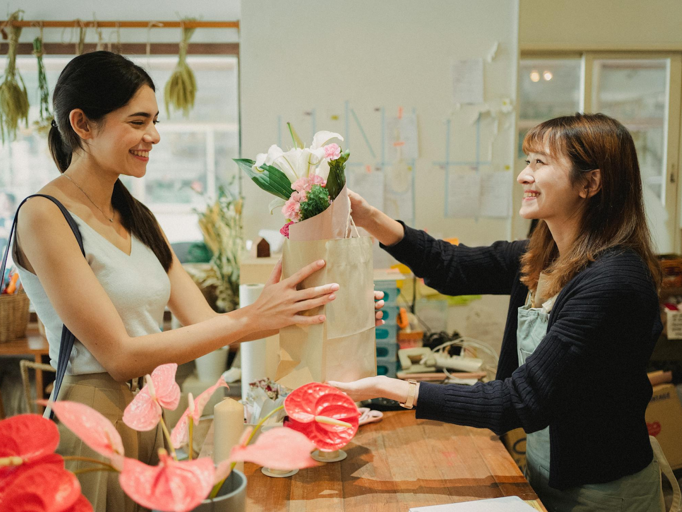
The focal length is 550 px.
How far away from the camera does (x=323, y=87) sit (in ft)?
9.56

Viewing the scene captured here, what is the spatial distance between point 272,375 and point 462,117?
1736 millimetres

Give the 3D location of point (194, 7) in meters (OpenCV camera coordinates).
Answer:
(-0.93, -1.58, 3.51)

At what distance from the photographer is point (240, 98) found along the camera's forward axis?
3017 mm

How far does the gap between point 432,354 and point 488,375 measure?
0.64 meters

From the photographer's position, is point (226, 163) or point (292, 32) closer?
point (292, 32)

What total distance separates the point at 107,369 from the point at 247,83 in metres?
2.03

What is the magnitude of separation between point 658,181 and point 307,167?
11.0 ft

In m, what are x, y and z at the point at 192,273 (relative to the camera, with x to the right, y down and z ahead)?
(-0.85, 0.10, 3.17)

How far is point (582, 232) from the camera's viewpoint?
1484mm

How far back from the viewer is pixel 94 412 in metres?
0.66

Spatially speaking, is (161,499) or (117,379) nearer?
(161,499)

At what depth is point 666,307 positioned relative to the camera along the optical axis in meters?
3.00

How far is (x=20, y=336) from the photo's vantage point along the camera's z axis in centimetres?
311

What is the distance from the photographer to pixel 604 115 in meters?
1.45

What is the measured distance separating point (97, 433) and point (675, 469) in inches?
124

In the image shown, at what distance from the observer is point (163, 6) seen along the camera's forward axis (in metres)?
3.50

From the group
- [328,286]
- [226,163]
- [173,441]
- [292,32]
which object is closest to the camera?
[173,441]

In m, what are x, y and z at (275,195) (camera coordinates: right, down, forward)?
(-0.15, -0.14, 1.27)

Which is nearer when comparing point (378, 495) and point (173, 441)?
point (173, 441)

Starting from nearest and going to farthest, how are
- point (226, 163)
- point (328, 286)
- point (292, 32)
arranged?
point (328, 286) < point (292, 32) < point (226, 163)

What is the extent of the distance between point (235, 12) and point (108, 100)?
2588 millimetres

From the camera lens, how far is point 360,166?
117 inches
